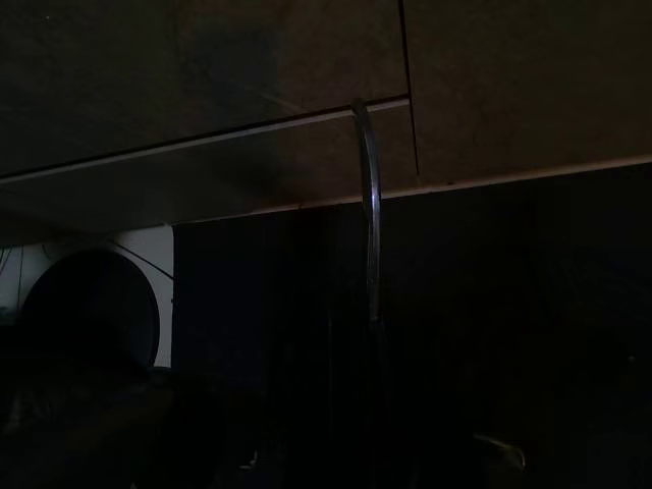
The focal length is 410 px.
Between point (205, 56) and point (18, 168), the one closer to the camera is point (205, 56).
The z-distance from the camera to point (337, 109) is 36.2 centimeters.
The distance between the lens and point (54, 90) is 30.4 centimeters.
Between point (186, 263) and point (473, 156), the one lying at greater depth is point (186, 263).
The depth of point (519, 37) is 28.2 centimeters.
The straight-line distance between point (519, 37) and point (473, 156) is 21.6 centimeters.
